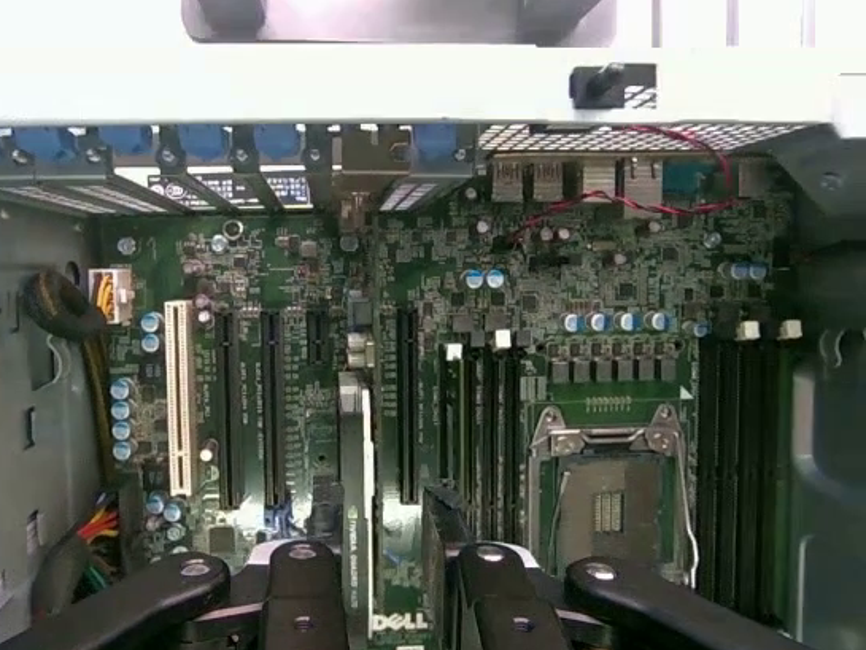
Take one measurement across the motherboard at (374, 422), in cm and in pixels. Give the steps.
Real size: about 27.3 cm
Edge pixels: (113, 438), (700, 404)
Size in the image = sqrt((700 - 113)^2 + (438 - 404)^2) = 588 px
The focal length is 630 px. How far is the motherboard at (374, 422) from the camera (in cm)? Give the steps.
Distance = focal length * real size / size in the image = 630 * 27.3 / 588 = 29.2 cm
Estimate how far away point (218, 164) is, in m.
0.176
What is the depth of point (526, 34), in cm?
29.9
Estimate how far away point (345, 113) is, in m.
0.134
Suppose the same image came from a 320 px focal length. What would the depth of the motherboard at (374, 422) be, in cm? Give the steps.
Distance = focal length * real size / size in the image = 320 * 27.3 / 588 = 14.9 cm
